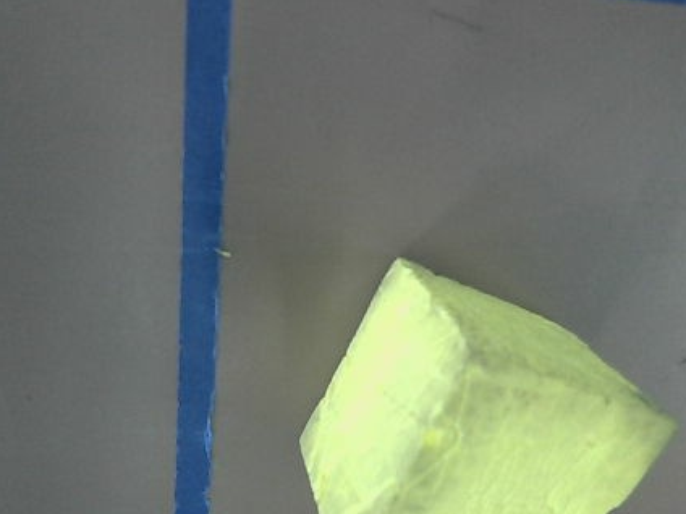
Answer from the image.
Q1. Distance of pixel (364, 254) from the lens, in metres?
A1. about 0.202 m

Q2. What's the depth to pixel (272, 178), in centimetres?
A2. about 19.0 cm

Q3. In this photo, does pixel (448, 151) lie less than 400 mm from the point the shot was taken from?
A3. yes

